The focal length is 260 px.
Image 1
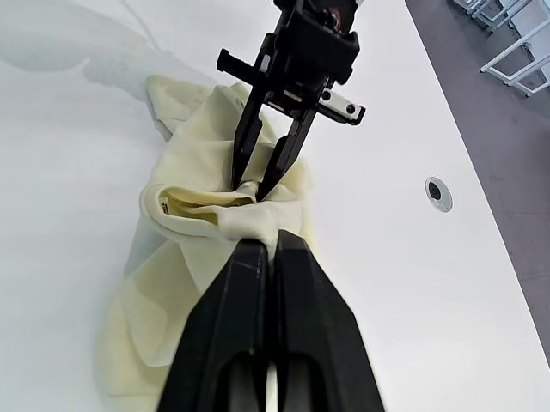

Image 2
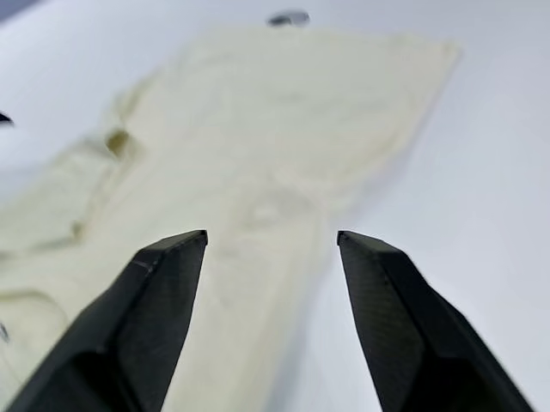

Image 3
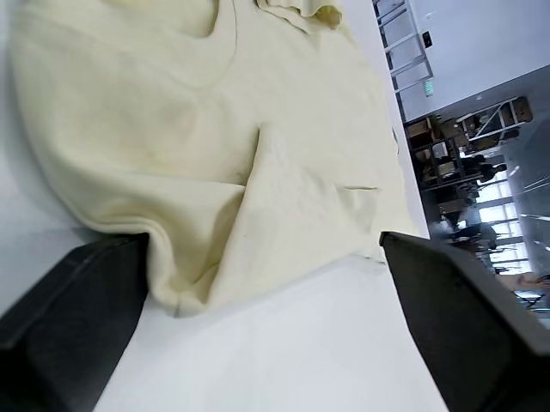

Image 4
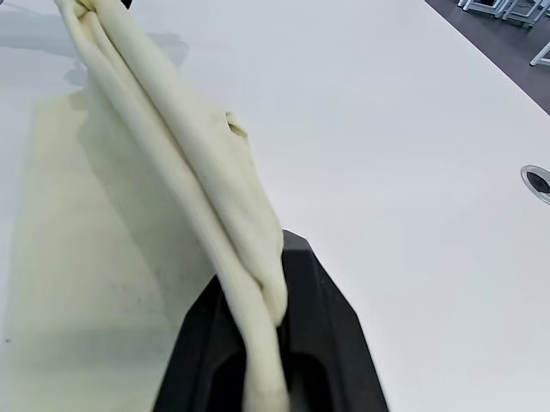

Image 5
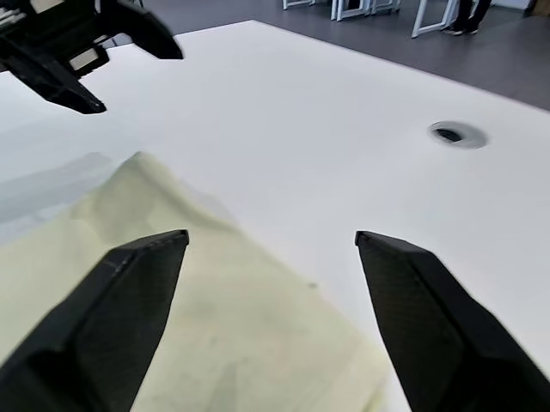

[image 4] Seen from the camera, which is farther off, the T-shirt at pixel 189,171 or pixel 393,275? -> Of the T-shirt at pixel 189,171 and pixel 393,275, the camera is farther from pixel 393,275.
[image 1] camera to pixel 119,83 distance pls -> Pixel 119,83 sits 9.2 in from the camera.
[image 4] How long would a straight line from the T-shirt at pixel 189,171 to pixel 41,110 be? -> Straight-line distance, the T-shirt at pixel 189,171 to pixel 41,110: 8.1 in.
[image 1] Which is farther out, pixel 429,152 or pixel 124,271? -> For pixel 429,152 versus pixel 124,271, the deeper object is pixel 429,152.
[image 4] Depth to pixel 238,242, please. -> In camera coordinates, pixel 238,242 has a depth of 2.5 in.
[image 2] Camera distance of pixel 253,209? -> The distance from the camera to pixel 253,209 is 7.6 in.
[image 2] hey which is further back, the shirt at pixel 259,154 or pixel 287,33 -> Between the shirt at pixel 259,154 and pixel 287,33, the object deeper in the scene is pixel 287,33.
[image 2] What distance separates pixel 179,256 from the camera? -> The estimated depth of pixel 179,256 from the camera is 3.1 in.
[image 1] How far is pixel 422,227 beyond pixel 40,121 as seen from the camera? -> Behind pixel 40,121, at a greater camera distance, sits pixel 422,227, by 6.4 in.
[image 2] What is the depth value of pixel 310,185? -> The camera sees pixel 310,185 at a depth of 7.7 in.
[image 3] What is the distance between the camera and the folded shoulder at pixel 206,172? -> The camera is separated from the folded shoulder at pixel 206,172 by 4.1 in.
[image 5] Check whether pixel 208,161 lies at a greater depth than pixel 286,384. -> yes
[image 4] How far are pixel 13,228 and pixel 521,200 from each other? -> The direct distance between pixel 13,228 and pixel 521,200 works out to 15.7 in.
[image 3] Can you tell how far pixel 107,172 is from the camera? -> In camera coordinates, pixel 107,172 has a depth of 2.9 in.
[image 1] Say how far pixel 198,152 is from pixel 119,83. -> The real-world distance between pixel 198,152 and pixel 119,83 is approximately 4.2 in.
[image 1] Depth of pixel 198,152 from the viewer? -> Measured from the camera, pixel 198,152 is 8.3 in away.
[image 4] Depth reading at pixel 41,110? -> Along the camera's viewing axis, pixel 41,110 is 7.6 in out.
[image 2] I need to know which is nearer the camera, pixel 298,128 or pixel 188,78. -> For pixel 298,128 versus pixel 188,78, closer to the camera is pixel 298,128.
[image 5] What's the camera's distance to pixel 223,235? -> Seen from the camera, pixel 223,235 lies at a depth of 8.0 in.
